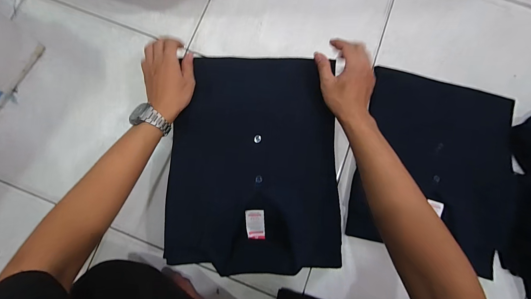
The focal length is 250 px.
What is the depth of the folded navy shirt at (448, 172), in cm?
51.0
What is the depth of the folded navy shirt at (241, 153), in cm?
44.4
